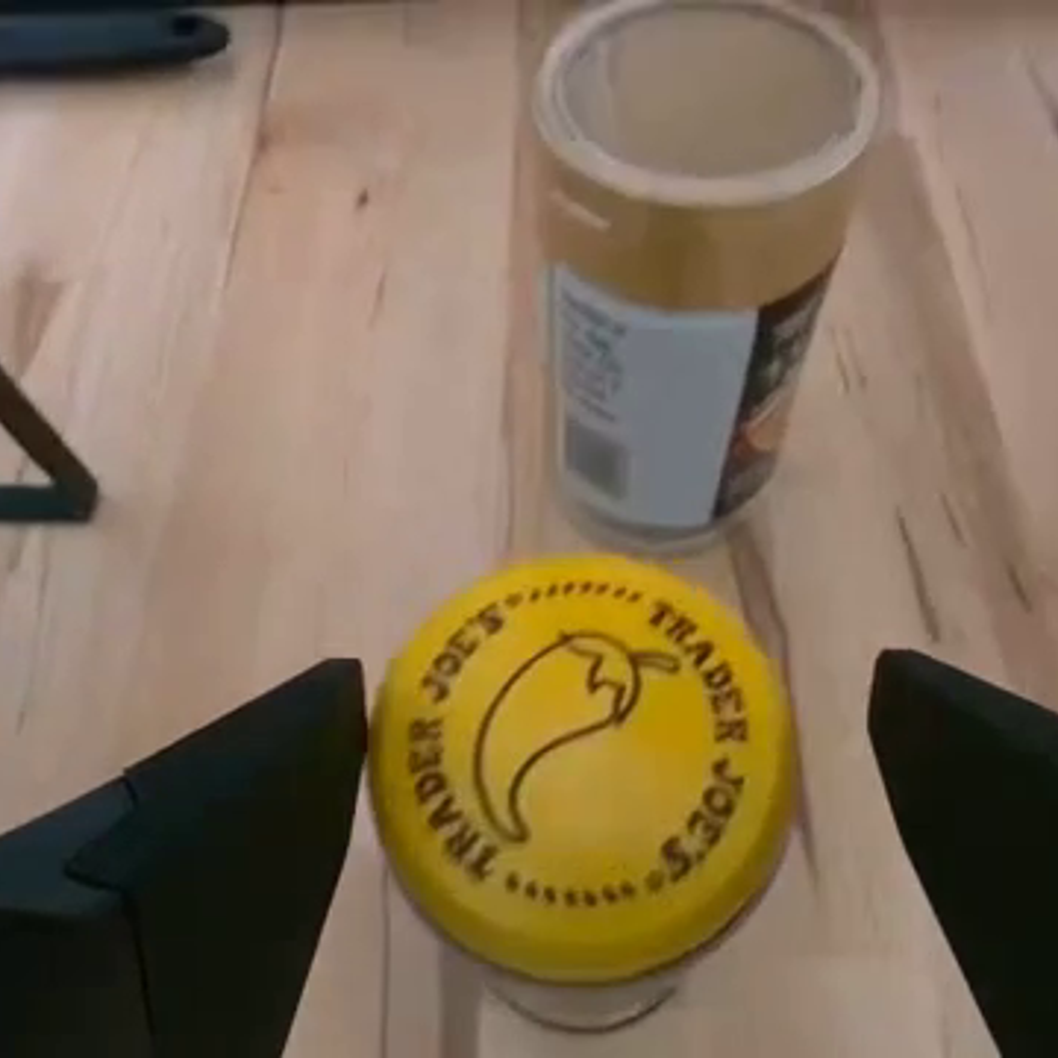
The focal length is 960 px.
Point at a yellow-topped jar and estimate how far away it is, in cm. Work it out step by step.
Position in the image: (583, 771)
Edge pixels: (581, 556), (581, 988)
Apparent size = 988 - 556 = 432 px
Actual size: about 4.8 cm
Depth = focal length * actual size / apparent size = 960 * 4.8 / 432 = 10.7 cm
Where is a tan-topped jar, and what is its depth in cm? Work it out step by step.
Position in the image: (709, 268)
Edge pixels: (548, 271), (830, 271)
Apparent size = 830 - 548 = 282 px
Actual size: about 5.1 cm
Depth = focal length * actual size / apparent size = 960 * 5.1 / 282 = 17.4 cm
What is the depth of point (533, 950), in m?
0.097
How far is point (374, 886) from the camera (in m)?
0.205
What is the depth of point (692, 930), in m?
0.097
